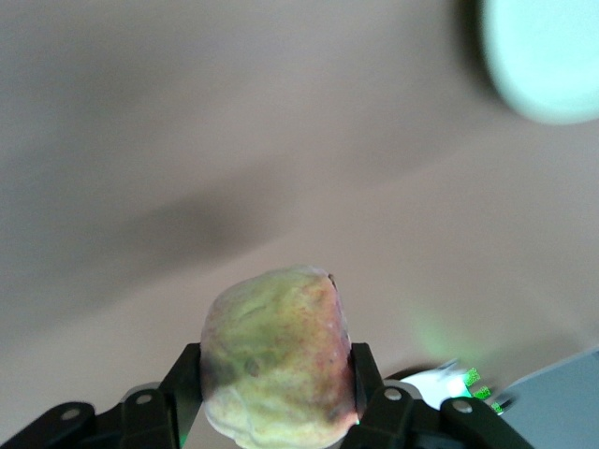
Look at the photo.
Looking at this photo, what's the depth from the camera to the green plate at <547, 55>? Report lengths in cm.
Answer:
Approximately 26.0cm.
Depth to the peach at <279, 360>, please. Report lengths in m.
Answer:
0.130m, roughly.
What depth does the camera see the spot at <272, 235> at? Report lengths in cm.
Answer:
That's 31.0cm.
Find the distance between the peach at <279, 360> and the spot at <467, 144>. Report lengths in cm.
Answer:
Estimated: 25.2cm.
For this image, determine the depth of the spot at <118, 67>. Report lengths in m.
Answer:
Estimated at 0.204m.
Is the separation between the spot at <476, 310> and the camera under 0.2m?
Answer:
nope
